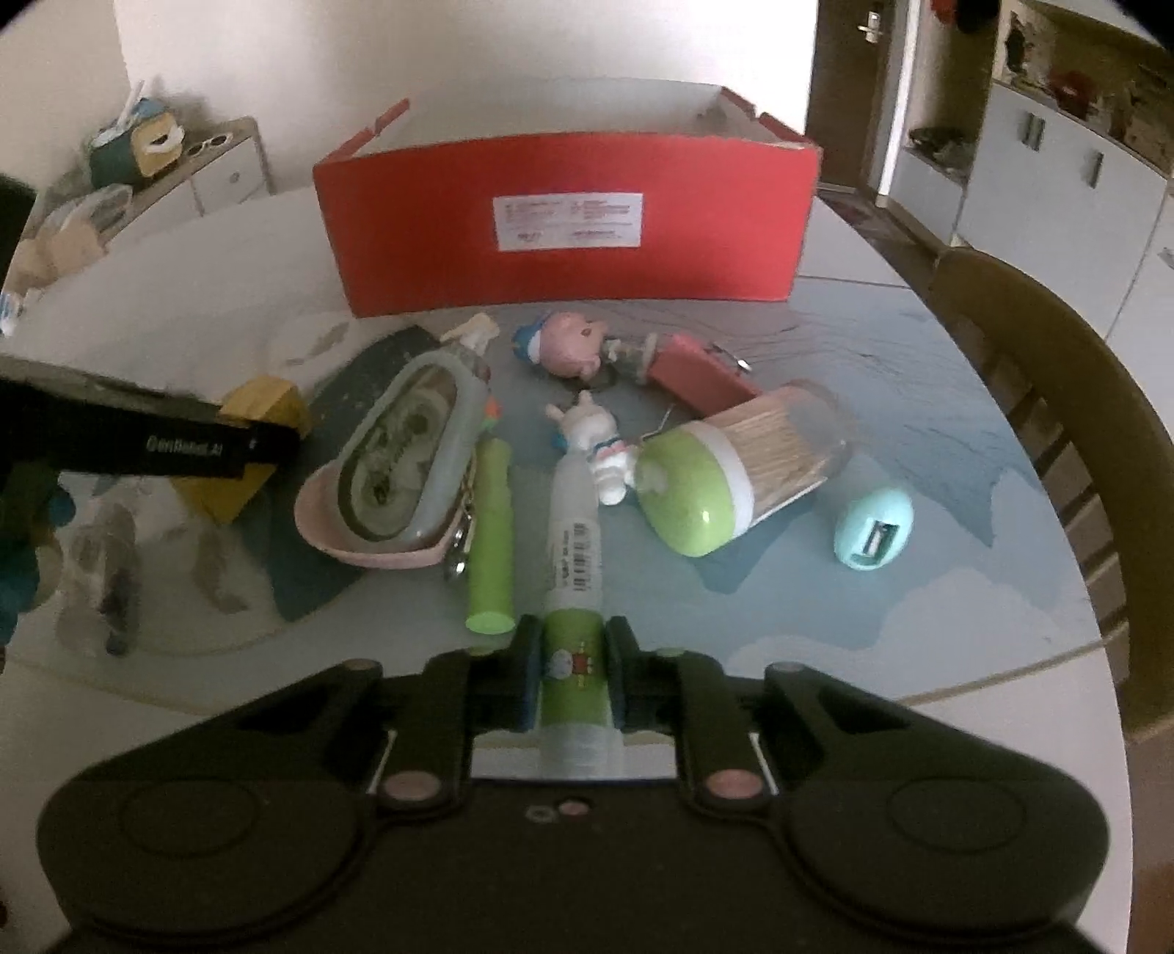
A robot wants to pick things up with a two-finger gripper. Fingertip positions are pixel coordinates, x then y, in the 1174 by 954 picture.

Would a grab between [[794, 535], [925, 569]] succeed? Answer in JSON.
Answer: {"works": true}

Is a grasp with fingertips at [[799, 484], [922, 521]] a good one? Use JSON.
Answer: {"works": false, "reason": "slips"}

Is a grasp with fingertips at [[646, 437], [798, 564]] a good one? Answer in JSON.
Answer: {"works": true}

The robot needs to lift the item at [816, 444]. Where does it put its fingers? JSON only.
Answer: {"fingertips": [[627, 456], [785, 551]]}

